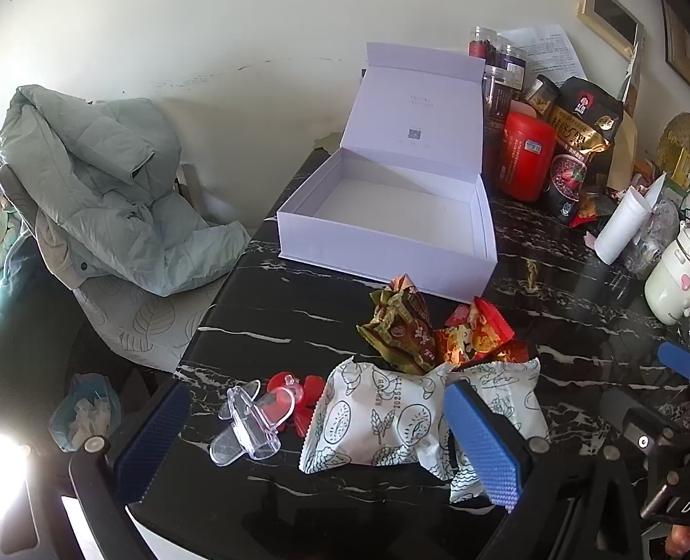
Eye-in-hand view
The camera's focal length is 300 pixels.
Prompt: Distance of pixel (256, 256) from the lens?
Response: 33.8 cm.

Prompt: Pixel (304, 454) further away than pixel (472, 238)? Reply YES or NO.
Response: NO.

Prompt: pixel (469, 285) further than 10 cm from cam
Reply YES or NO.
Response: YES.

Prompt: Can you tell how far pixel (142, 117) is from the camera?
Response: 60.4 cm.

